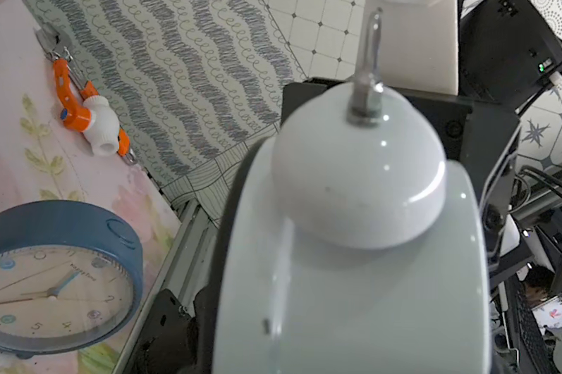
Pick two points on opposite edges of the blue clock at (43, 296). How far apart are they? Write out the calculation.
True size ≈ 13.2 cm
Edge pixels: (17, 354), (86, 202)
Size in pixels = √((86 − 17)² + (354 − 202)²) = 167 px
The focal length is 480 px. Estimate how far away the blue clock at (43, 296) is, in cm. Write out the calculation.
Depth = focal length × true size / size in pixels = 480 × 13.2 / 167 = 37.9 cm
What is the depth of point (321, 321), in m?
0.08
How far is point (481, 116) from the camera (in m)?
0.19
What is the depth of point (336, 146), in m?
0.09
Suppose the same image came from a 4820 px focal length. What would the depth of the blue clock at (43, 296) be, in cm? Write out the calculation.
Depth = focal length × true size / size in pixels = 4820 × 13.2 / 167 = 381.0 cm
